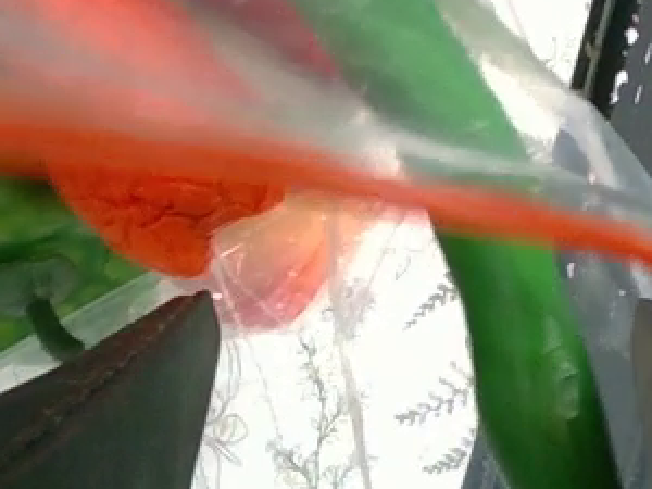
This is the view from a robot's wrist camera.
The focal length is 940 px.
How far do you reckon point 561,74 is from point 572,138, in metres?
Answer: Roughly 0.022 m.
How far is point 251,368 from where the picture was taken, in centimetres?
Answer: Roughly 28.2 cm.
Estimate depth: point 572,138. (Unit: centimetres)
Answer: Roughly 28.8 cm.
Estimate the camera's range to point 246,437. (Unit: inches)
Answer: Roughly 11.2 in.
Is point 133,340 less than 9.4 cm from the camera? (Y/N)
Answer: N.
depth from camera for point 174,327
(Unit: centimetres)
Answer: Roughly 13.5 cm.
